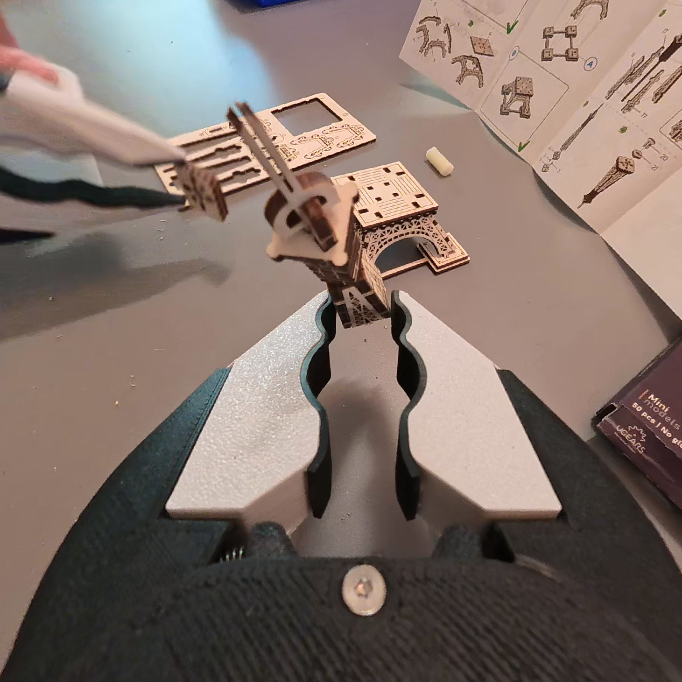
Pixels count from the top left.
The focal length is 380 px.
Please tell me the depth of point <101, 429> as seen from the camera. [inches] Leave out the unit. 7.3
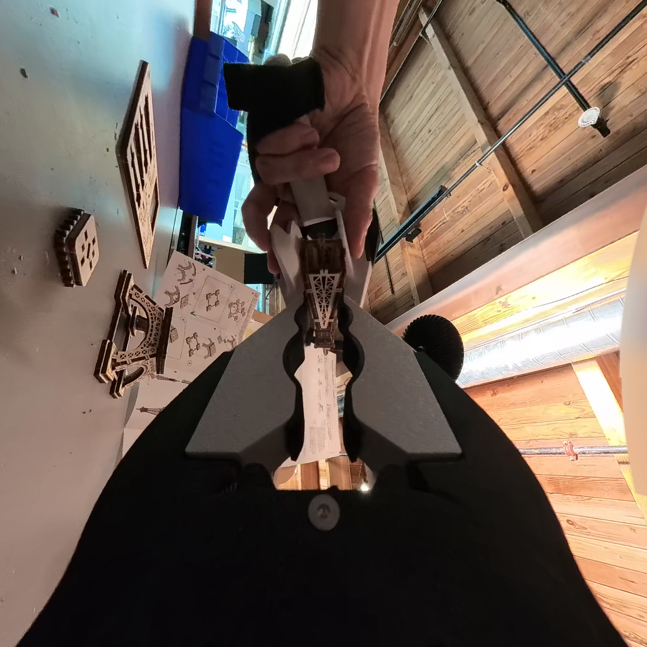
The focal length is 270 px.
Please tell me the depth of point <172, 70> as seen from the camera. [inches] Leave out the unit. 13.0
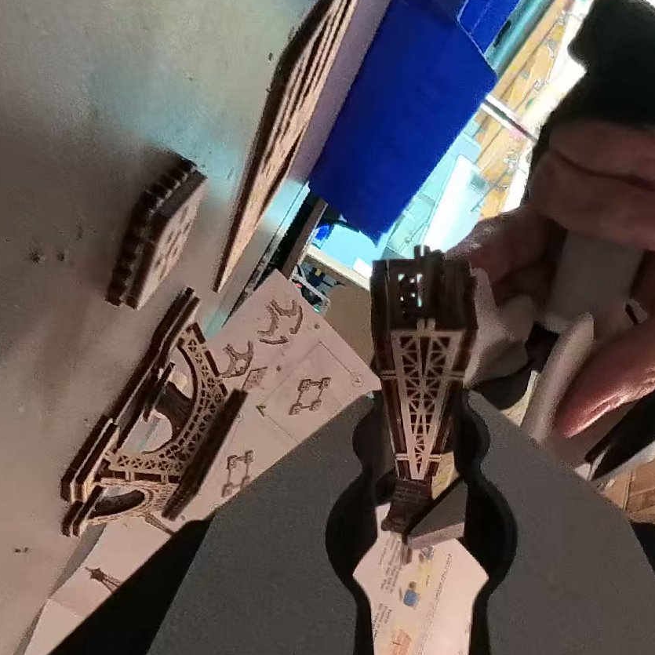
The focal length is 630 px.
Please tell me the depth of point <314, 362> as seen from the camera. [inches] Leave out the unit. 19.0
